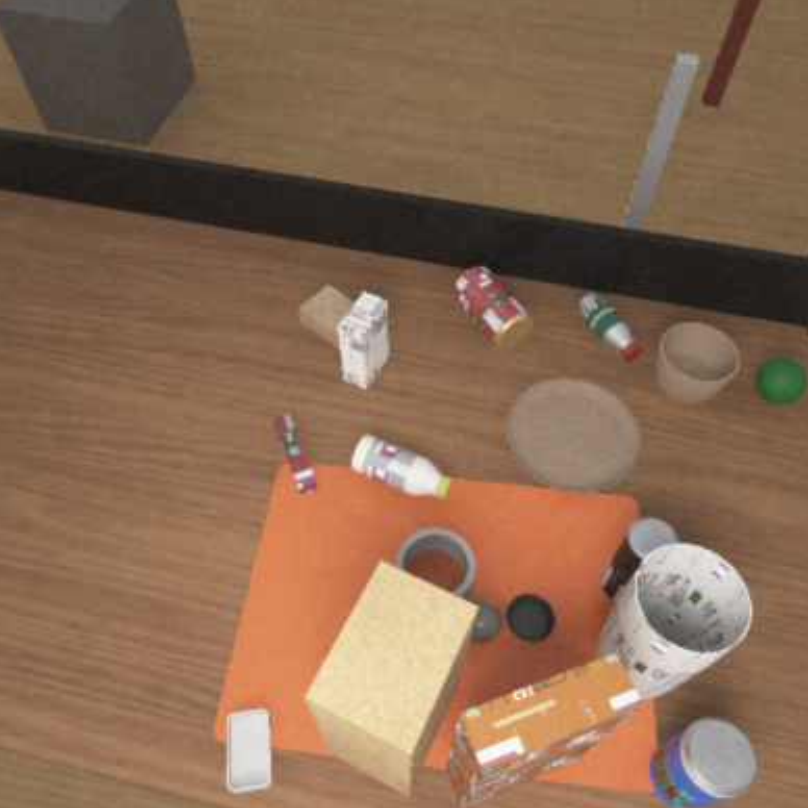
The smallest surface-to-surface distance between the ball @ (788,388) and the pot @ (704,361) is 3.7 cm.
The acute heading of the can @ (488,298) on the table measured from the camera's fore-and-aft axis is 30°.
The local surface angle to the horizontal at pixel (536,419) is 0°.
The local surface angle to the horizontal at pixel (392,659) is 0°.
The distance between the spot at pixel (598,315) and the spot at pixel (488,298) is 16.8 cm.
